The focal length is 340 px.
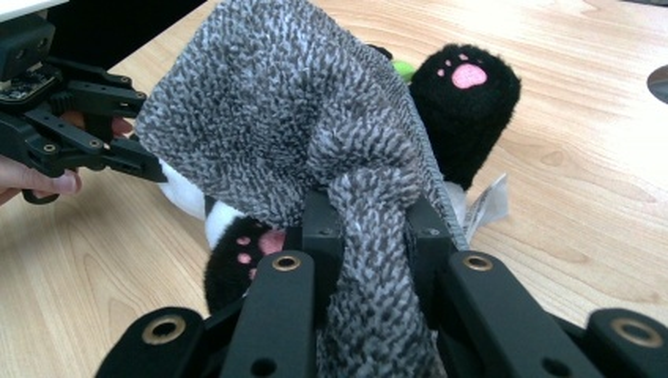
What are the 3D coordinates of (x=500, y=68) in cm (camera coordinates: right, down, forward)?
(7.1, -5.1, 14.4)

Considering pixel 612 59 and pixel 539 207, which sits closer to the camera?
pixel 539 207

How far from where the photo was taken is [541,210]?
21.6cm

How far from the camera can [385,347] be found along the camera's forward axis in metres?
0.068

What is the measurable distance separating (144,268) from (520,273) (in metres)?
0.266

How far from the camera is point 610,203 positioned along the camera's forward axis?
0.208 metres

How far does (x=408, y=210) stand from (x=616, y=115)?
0.246 meters

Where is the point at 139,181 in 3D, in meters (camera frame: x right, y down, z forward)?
(-0.184, -0.006, 0.323)

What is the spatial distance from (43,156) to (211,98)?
0.169m

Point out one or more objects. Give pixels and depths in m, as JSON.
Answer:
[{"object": "grey knitted sock", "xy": [315, 118], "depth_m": 0.090}]

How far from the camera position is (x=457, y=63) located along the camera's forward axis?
0.145 metres

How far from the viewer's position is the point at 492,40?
12.36 inches

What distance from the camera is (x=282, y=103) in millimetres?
89

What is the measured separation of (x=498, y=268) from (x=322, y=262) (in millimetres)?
37

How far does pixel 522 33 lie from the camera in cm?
31.0

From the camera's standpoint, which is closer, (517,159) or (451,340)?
(451,340)

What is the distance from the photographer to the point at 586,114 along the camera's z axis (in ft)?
0.810
